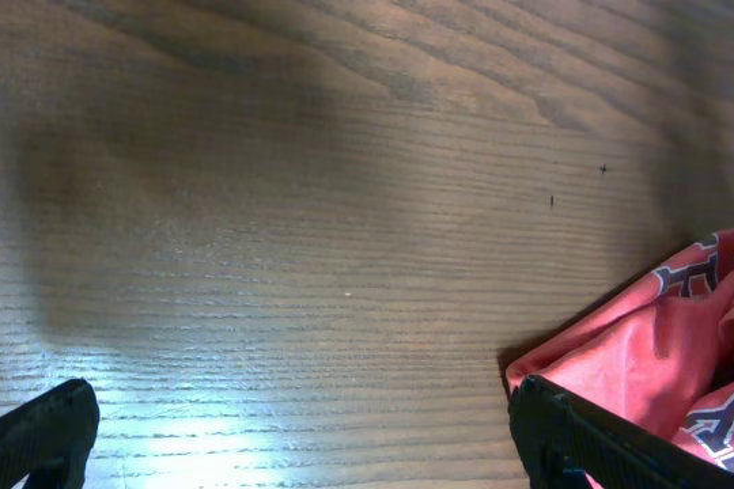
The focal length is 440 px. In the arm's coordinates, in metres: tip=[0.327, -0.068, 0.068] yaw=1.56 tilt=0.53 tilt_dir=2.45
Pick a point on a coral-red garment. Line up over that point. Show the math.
Coral-red garment: at (638, 357)
Going straight down, the gripper lands at: (231, 322)
Gap right in the image ≈ 0.198 m
Gap up in the image ≈ -0.028 m
Image right, in the arm's axes = (cos(yaw), sin(yaw)) = (cos(1.56), sin(1.56)) = (0.011, 1.000)
Image up, in the arm's axes = (-sin(yaw), cos(yaw)) = (-1.000, 0.011)
Move = gap right × image right + gap up × image up = 0.198 × (0.011, 1.000) + (-0.028) × (-1.000, 0.011) = (0.030, 0.198) m
New position = tip + move = (0.327, -0.068) + (0.030, 0.198) = (0.357, 0.130) m
Distance to move = √(0.030² + 0.198²) = 0.200 m
Lined up before the move (within 0.02 m)? 0.200 ≥ 0.02, so no
